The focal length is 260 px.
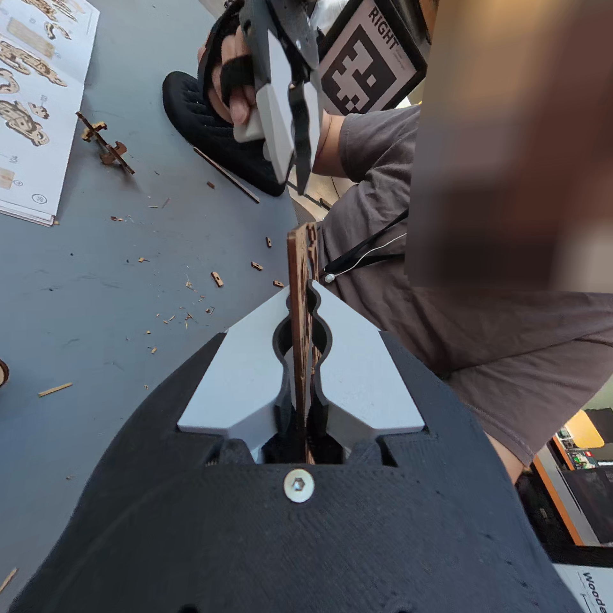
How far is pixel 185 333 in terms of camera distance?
19.7 centimetres

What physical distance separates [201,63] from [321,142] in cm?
27.8

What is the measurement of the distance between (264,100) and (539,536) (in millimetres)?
2768

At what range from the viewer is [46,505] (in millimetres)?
114

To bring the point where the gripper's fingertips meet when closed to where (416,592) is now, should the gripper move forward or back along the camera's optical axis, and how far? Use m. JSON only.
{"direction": "back", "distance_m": 0.114}

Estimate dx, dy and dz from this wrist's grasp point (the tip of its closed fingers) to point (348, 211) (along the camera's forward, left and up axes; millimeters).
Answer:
(283, -72, 147)

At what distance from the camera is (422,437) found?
6.2 cm

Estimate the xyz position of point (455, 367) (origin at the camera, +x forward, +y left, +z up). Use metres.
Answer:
(0.337, -0.196, -0.081)

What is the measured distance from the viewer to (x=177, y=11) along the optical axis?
42.6 centimetres

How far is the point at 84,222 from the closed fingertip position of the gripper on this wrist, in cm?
16.0

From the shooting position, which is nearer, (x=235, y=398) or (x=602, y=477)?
(x=235, y=398)

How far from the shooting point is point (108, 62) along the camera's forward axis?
0.257m

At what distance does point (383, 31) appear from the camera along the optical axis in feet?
2.046

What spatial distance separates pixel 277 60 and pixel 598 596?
0.816 meters

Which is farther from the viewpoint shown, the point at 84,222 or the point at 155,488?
the point at 84,222

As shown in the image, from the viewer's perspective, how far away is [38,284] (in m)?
0.145

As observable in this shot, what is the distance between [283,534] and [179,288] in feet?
0.659

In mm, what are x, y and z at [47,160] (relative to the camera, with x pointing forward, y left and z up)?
(168, 169, 96)

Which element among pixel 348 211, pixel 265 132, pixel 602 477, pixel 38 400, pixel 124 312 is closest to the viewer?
pixel 38 400

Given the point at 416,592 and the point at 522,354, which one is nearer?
the point at 416,592

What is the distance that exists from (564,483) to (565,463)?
77.5 centimetres

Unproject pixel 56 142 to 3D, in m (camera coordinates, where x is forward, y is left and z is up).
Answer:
(0.175, 0.170, 0.112)

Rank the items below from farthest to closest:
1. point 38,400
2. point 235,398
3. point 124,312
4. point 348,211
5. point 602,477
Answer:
point 602,477
point 348,211
point 124,312
point 38,400
point 235,398

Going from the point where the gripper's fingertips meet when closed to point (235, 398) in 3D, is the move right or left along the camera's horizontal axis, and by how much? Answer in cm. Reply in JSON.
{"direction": "left", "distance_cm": 1.9}

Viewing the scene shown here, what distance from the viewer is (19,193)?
153 millimetres

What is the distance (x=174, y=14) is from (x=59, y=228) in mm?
492

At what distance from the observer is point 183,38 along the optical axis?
1.311ft
